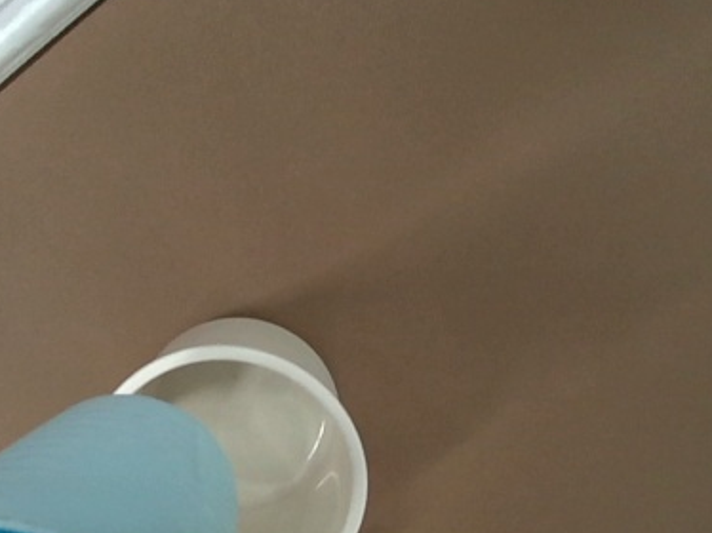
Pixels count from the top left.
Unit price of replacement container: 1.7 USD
**So how far away from us is the mug near (292, 455) in this picture? Measure in millimetres. Return JSON.**
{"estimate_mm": 315}

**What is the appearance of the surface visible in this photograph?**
The surface is plain, smooth and brown, with soft shadows falling across it.

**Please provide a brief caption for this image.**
Blue object over a white container

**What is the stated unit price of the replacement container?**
The stated unit price is 1.7 USD.

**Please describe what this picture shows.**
A rounded light blue object is positioned over the opening of a white, cup-like container on a brown surface, with a pale strip in the upper left corner.

**Tell me whether the blue cup near (63, 522) is closer to the camera than pixel (484, 37). Return JSON.**
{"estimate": true}

